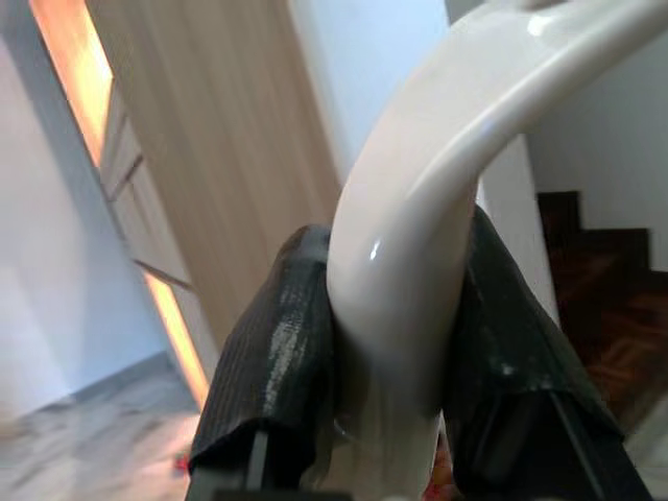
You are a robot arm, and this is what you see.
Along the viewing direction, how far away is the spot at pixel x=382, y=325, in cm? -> 6.3
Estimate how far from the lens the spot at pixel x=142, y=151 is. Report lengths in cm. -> 83.8
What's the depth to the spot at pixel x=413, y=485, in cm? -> 8.2
